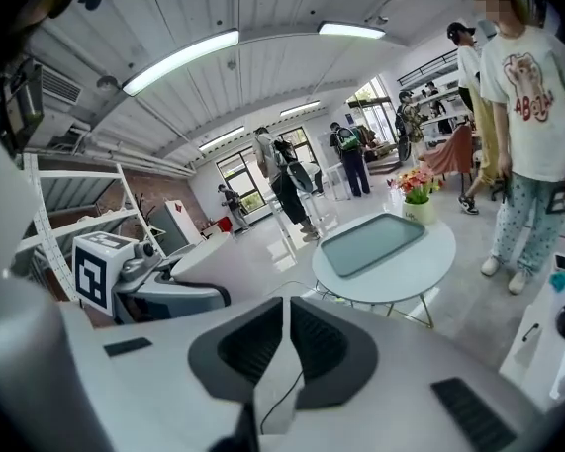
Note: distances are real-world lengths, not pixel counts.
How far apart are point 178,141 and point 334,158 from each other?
181.47 inches

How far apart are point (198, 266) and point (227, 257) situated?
0.028 metres

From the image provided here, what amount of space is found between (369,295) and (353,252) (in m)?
0.186

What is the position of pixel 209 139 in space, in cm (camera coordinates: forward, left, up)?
(339.0, 194.5, 226.9)

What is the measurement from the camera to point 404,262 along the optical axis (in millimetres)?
334

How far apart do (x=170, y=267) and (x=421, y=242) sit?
59.7 centimetres

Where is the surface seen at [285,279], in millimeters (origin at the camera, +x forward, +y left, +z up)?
(1659, -33, -613)

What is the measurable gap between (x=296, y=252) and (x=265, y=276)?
549 mm

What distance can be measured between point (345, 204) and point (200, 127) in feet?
11.539

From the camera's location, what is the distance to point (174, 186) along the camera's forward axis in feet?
11.283

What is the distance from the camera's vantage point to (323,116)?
448.1 cm

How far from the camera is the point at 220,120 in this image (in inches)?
105.41

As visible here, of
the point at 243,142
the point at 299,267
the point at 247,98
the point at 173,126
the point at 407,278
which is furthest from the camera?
the point at 243,142

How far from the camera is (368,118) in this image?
486.9 centimetres

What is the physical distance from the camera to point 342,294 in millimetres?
353

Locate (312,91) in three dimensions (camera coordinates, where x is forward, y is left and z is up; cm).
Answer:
(288.2, -72.5, 332.3)

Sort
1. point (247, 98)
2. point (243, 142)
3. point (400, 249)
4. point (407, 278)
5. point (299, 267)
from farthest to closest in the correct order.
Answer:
1. point (243, 142)
2. point (247, 98)
3. point (299, 267)
4. point (400, 249)
5. point (407, 278)

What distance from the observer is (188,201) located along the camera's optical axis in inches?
154.59

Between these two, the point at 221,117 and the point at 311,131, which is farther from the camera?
the point at 311,131

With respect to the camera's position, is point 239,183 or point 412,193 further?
point 239,183

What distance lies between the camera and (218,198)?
15.130 ft

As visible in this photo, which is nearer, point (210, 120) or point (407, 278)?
point (407, 278)

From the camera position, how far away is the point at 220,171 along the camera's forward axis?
4.437 m
